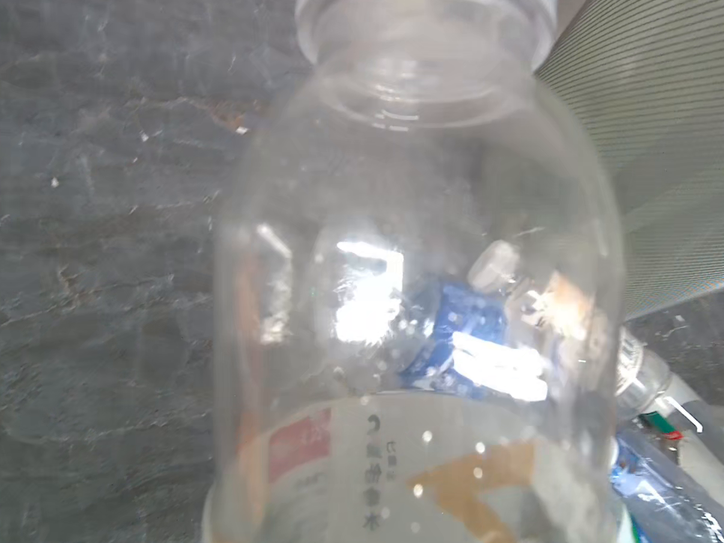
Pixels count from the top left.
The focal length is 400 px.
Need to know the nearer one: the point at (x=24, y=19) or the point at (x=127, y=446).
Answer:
The point at (x=127, y=446)
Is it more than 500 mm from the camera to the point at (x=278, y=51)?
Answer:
No
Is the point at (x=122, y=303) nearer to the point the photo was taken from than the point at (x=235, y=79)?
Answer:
Yes
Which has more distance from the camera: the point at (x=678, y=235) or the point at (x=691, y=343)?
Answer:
The point at (x=691, y=343)
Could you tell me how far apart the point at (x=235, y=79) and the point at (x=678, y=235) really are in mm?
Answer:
Around 316 mm
